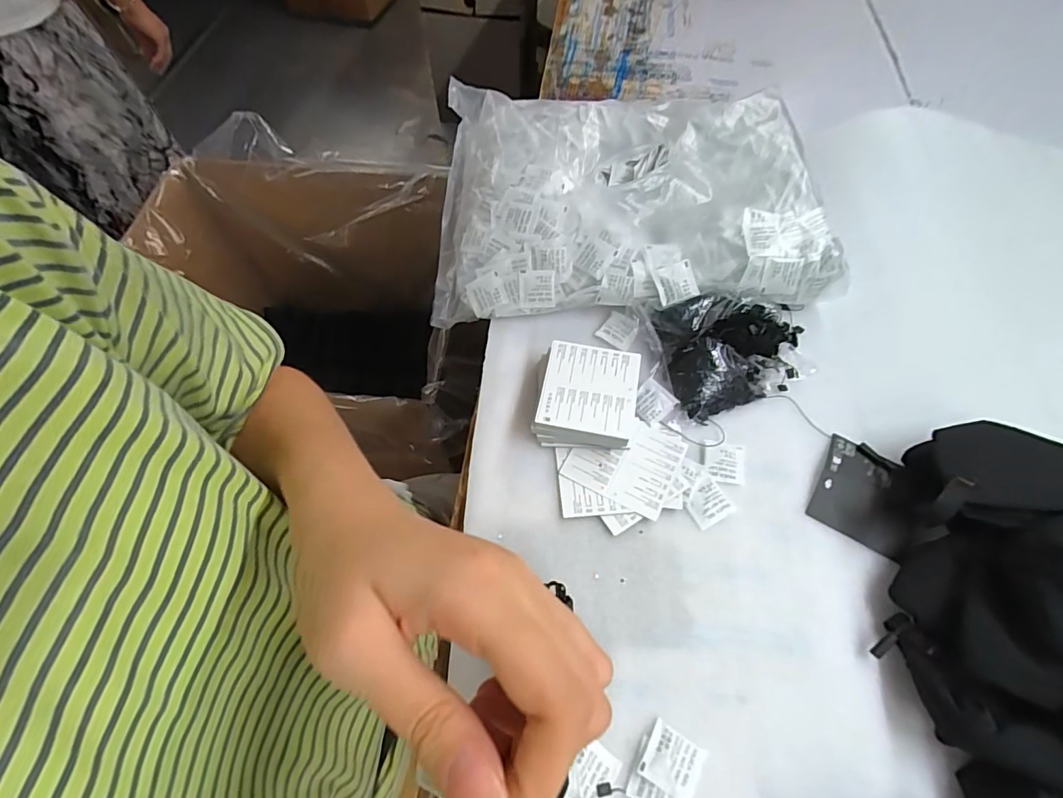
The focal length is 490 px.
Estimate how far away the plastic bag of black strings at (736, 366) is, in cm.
50.6
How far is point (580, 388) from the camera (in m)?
0.475
